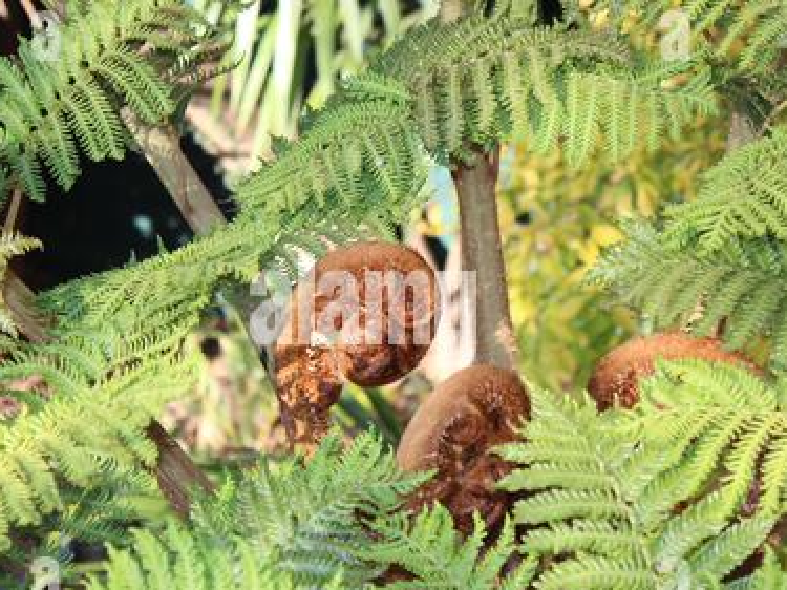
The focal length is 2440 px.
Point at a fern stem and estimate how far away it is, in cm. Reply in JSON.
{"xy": [485, 259], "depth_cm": 161.9}
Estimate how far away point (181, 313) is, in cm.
146.1
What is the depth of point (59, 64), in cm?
157.6
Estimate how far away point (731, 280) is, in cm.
147.9
